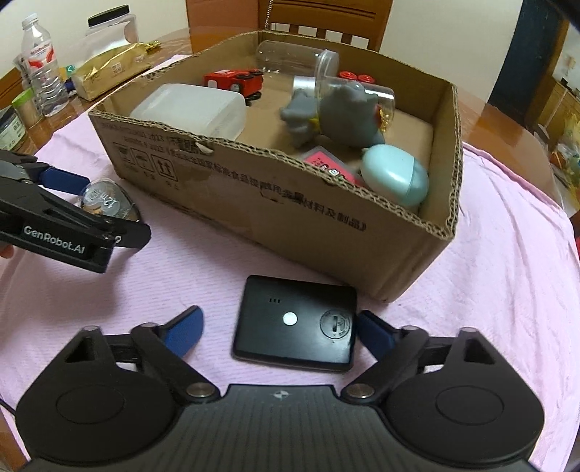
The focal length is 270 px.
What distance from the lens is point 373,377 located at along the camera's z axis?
0.062 m

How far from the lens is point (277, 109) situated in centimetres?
24.8

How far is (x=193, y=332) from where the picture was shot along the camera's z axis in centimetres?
12.5

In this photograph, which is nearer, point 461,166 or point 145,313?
point 461,166

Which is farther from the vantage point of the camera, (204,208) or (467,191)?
(467,191)

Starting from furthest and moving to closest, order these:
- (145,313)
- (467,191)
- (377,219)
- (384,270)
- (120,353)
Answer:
(467,191) → (145,313) → (384,270) → (377,219) → (120,353)

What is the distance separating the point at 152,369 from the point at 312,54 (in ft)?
1.036

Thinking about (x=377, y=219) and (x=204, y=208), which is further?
(x=204, y=208)

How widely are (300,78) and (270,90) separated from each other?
0.268 feet

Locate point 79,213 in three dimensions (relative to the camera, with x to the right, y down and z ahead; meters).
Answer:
(-0.109, -0.019, 0.115)

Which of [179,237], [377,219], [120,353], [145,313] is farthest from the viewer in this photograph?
[179,237]

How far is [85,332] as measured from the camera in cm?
7.3

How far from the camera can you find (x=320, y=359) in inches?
5.32

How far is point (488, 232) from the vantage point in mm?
189

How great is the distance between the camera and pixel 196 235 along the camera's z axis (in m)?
0.183

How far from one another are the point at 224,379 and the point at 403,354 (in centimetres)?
10.2

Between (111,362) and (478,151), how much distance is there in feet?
1.237

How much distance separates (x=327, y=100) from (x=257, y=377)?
0.613 feet

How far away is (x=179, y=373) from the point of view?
0.063m

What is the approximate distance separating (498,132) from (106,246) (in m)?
0.514

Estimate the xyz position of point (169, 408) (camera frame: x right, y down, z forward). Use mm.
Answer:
(-25, 35, 48)

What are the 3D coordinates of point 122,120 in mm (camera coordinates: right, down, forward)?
(-103, -83, 137)

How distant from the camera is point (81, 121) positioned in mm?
282
